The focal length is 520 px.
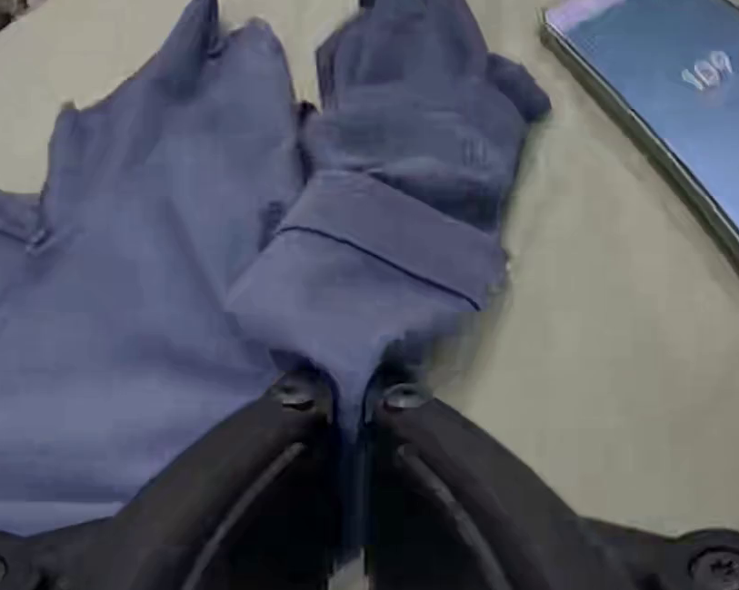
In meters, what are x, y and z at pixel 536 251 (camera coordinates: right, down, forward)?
(0.054, -0.012, 0.162)

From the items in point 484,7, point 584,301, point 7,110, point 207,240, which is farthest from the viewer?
point 7,110

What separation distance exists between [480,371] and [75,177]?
0.265m

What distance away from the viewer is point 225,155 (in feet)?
0.759

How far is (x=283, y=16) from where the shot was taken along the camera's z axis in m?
0.299

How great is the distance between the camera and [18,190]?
1.101 feet

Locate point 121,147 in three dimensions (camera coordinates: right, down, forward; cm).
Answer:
(-14.6, -8.0, 27.0)

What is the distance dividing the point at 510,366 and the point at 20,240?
0.992ft

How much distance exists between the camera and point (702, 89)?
14.7cm

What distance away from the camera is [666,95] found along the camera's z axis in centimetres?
15.4

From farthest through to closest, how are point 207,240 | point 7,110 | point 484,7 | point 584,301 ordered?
1. point 7,110
2. point 484,7
3. point 207,240
4. point 584,301

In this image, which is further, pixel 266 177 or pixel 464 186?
pixel 266 177

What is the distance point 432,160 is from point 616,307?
7.0 cm

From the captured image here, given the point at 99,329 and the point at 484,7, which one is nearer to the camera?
the point at 99,329

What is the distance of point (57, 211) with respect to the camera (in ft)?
0.898

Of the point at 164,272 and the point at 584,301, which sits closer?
the point at 584,301

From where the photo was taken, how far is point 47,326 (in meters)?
0.192

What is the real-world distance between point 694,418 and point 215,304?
145 millimetres

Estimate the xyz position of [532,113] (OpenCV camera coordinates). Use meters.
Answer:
(0.063, -0.066, 0.182)

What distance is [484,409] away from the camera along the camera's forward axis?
14.9cm

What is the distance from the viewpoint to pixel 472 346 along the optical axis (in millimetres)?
145

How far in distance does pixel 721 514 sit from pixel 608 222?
0.310 ft
